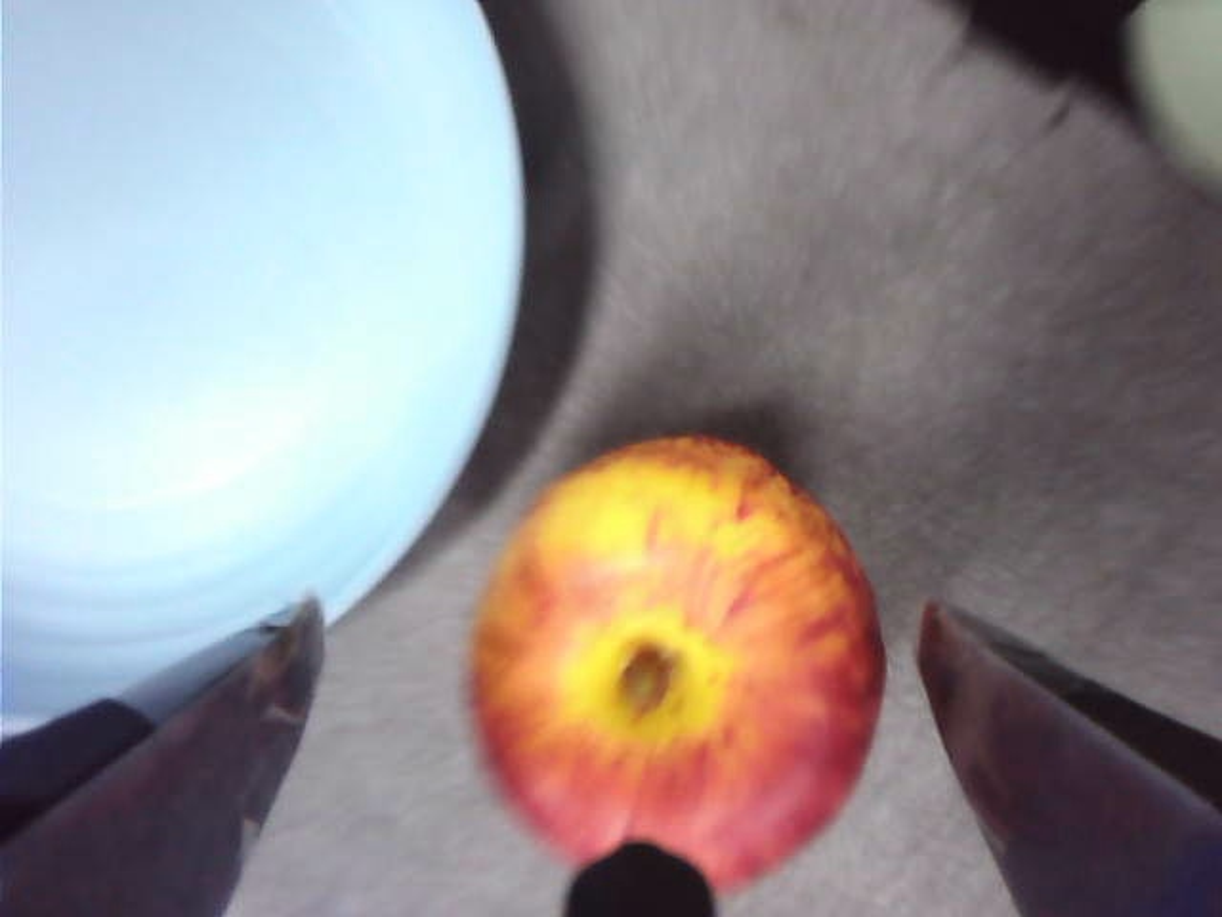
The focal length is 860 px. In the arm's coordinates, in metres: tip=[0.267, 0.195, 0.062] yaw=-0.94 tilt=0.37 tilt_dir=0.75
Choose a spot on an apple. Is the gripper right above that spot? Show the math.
Apple: at (678, 660)
Spot straight below the gripper: (625, 622)
Error right in the picture: about 0.008 m
Error up in the picture: about -0.005 m
Picture right, in the arm's axes = (cos(yaw), sin(yaw)) = (cos(-0.94), sin(-0.94)) = (0.590, -0.808)
Picture up, in the arm's axes = (-sin(yaw), cos(yaw)) = (0.808, 0.590)
Move = error right * picture right + error up * picture up = 0.008 * (0.590, -0.808) + (-0.005) * (0.808, 0.590) = (0.001, -0.009) m
Goal = tip + move = (0.267, 0.195) + (0.001, -0.009) = (0.268, 0.186) m
Length of the move = sqrt(0.001^2 + (-0.009)^2) = 0.009 m
Lined up (within 0.02 m)? 0.009 < 0.02, so yes
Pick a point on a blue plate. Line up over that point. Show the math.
Blue plate: at (212, 325)
Spot straight below the gripper: (625, 622)
Error right in the picture: about -0.093 m
Error up in the picture: about 0.053 m
Picture right, in the arm's axes = (cos(yaw), sin(yaw)) = (cos(-0.94), sin(-0.94)) = (0.590, -0.808)
Picture up, in the arm's axes = (-sin(yaw), cos(yaw)) = (0.808, 0.590)
Move = error right * picture right + error up * picture up = -0.093 * (0.590, -0.808) + 0.053 * (0.808, 0.590) = (-0.012, 0.106) m
Goal = tip + move = (0.267, 0.195) + (-0.012, 0.106) = (0.255, 0.301) m
Length of the move = sqrt((-0.012)^2 + 0.106^2) = 0.107 m
Lined up already (within 0.02 m)? 0.107 >= 0.02, so no
